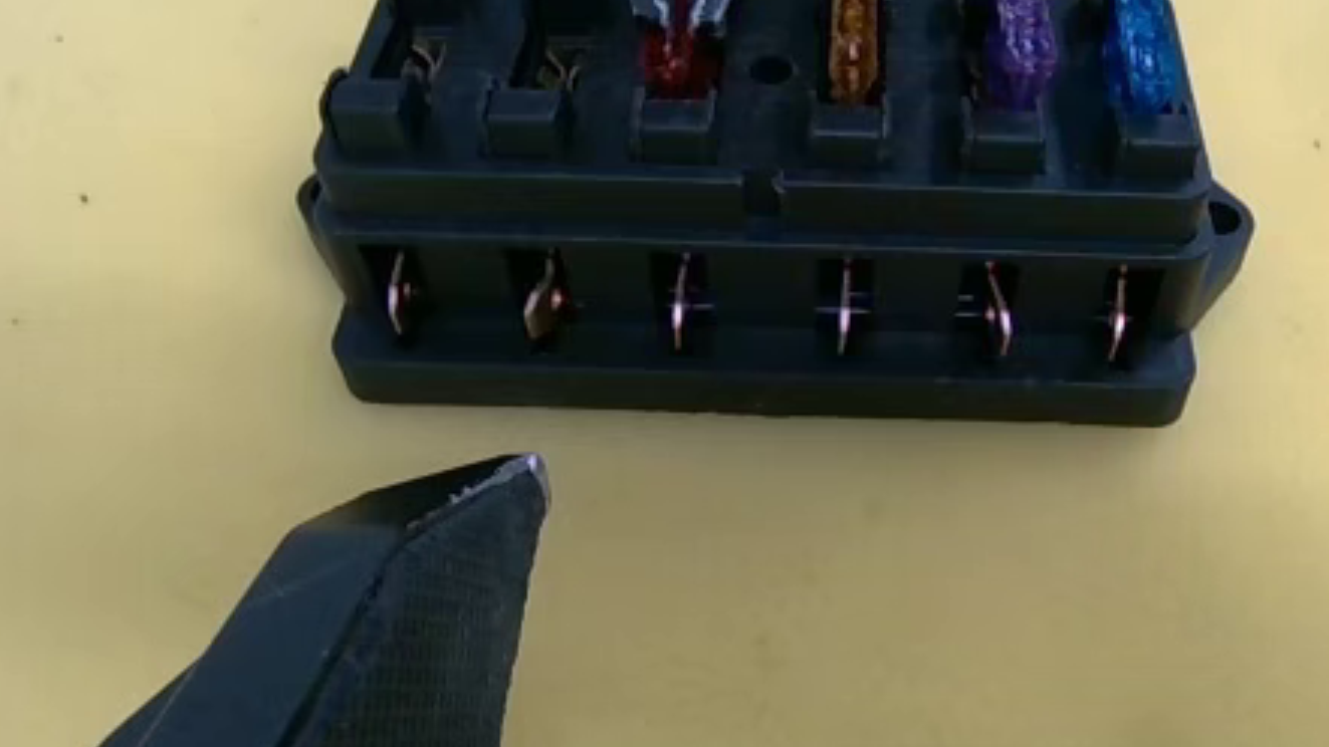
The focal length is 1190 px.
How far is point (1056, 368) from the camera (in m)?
0.131
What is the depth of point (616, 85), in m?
0.128
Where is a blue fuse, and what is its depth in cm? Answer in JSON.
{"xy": [1143, 58], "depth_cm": 12.3}
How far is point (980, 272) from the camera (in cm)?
12.7
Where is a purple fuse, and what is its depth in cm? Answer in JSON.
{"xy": [1023, 49], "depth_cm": 11.9}
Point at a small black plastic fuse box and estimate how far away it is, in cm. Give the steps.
Position in the image: (540, 230)
Edges: (316, 168), (1243, 207)
Apparent size = √((1243 − 316)² + (207 − 168)²) = 928 px
Physical size ≈ 10.2 cm
Depth = focal length × physical size ÷ apparent size = 1190 × 10.2 ÷ 928 = 13.1 cm
